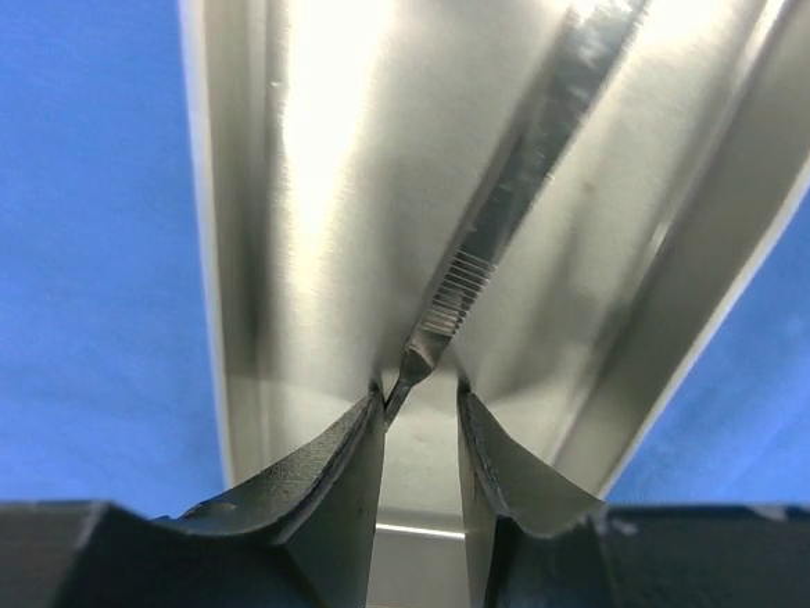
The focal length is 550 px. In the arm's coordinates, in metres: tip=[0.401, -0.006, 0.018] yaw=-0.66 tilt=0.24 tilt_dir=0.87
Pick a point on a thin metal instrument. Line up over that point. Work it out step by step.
Thin metal instrument: pixel (590, 38)
Going straight down, the gripper lands at: (422, 402)
Error right in the picture ≈ 0.031 m
Error up in the picture ≈ 0.089 m
Picture right, in the arm's axes = (cos(yaw), sin(yaw)) = (cos(-0.66), sin(-0.66)) = (0.790, -0.613)
Picture up, in the arm's axes = (-sin(yaw), cos(yaw)) = (0.613, 0.790)
Move = error right × picture right + error up × picture up = 0.031 × (0.790, -0.613) + 0.089 × (0.613, 0.790) = (0.079, 0.051) m
Goal = tip + move = (0.401, -0.006) + (0.079, 0.051) = (0.480, 0.045) m
Length of the move = √(0.079² + 0.051²) = 0.094 m
Already lined up (within 0.02 m)? 0.094 ≥ 0.02, so no
